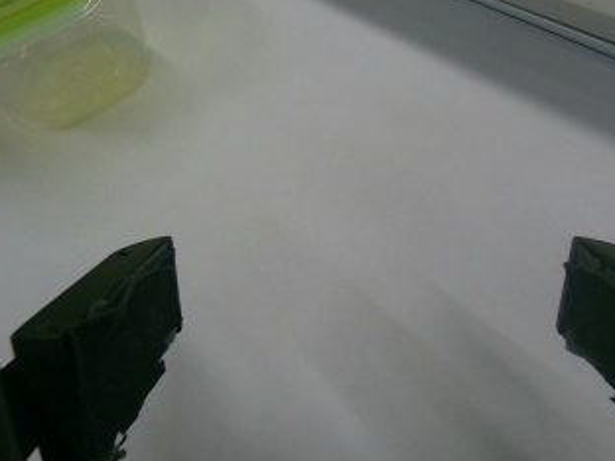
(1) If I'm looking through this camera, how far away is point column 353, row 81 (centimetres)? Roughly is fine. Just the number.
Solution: 19
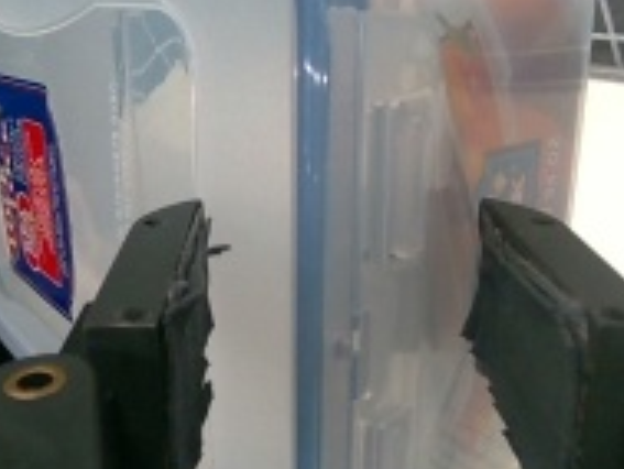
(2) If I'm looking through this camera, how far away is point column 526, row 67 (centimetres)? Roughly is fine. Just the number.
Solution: 12
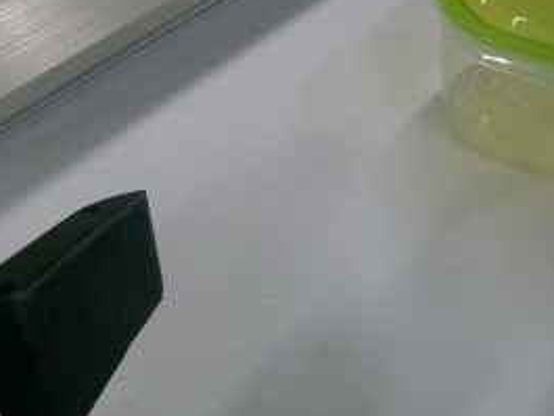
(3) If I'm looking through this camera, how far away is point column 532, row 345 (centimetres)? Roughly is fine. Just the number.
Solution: 13
